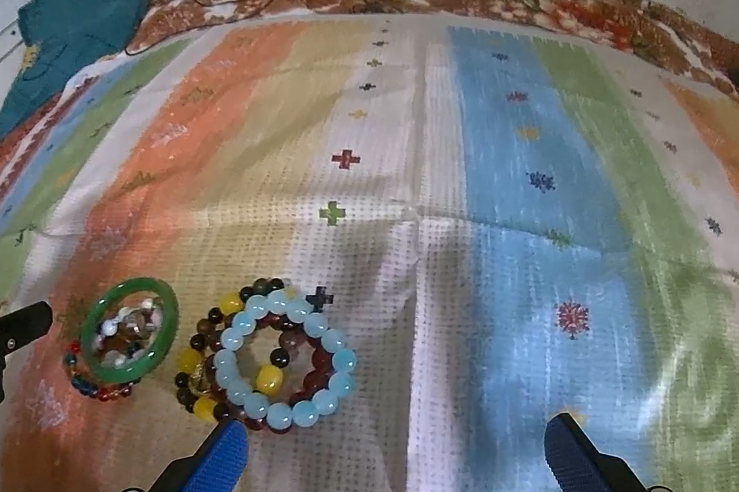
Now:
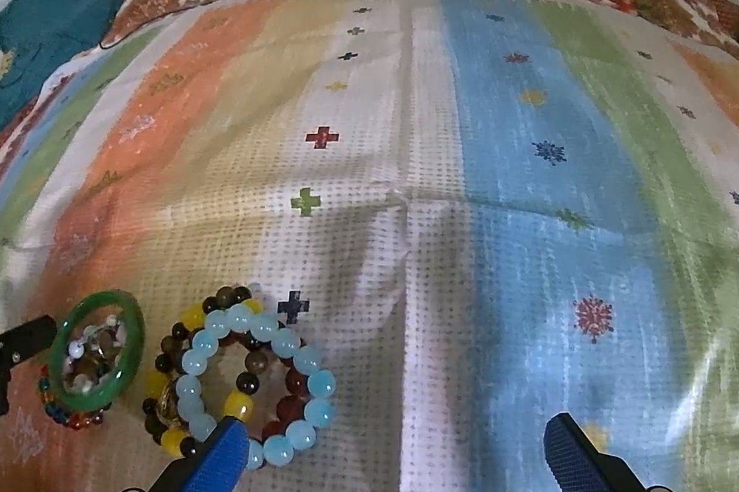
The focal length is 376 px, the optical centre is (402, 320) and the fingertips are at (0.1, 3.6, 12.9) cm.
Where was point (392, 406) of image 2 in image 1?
[402, 382]
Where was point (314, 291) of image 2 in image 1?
[338, 287]
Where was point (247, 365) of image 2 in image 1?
[280, 343]
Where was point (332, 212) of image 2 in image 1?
[355, 223]
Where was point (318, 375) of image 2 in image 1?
[343, 352]
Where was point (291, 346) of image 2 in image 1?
[320, 327]
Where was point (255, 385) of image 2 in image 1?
[287, 360]
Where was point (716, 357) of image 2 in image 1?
[683, 357]
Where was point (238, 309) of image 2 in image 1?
[278, 294]
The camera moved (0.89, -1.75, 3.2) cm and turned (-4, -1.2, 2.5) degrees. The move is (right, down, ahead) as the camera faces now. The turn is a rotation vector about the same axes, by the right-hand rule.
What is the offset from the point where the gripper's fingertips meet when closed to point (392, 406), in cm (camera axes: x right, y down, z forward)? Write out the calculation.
Same point in image 1: (402, 382)
Lens distortion: small
With the camera's turn undone = (402, 382) rotated by (4, 1.2, -2.5) degrees = (412, 355)
Disparity in y = 355 − 406 = -51 px
Pixels from centre = 355 − 320 = 35 px
Depth = (focal length × move down − pixels from centre × move ahead) / disparity = (376 × (-1.75) − 35 × 3.2) / (-51) = (-658 − 112) / (-51) = -770 / (-51) = 15.1 cm
Right of the camera = (x − centre x) × depth / focal length = (392 − 402) × 15.1 / 376 = -0.4 cm
Down from the camera = (y − centre y) × depth / focal length = (406 − 320) × 15.1 / 376 = 3.5 cm
From the fingertips = (right, down, depth) − fingertips = (-0.4, 3.5, 15.1) − (0.1, 3.6, 12.9) = (-0.5, -0.1, 2.2) cm
Between the fingers? no
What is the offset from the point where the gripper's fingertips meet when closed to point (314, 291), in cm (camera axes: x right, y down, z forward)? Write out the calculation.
Same point in image 1: (338, 287)
Lens distortion: small
With the camera's turn undone = (338, 287) rotated by (4, 1.2, -2.5) degrees = (344, 263)
Disparity in x = 344 − 314 = 30 px
Pixels from centre = 344 − 402 = -58 px
Depth = (focal length × move right − pixels from centre × move ahead) / disparity = (376 × 0.89 − (-58) × 3.2) / 30 = (334.64 − (-185.6)) / 30 = 520.24 / 30 = 17.3 cm
Right of the camera = (x − centre x) × depth / focal length = (314 − 402) × 17.3 / 376 = -4.0 cm
Down from the camera = (y − centre y) × depth / focal length = (291 − 320) × 17.3 / 376 = -1.3 cm
From the fingertips = (right, down, depth) − fingertips = (-4.0, -1.3, 17.3) − (0.1, 3.6, 12.9) = (-4.1, -4.9, 4.4) cm
Between the fingers? no
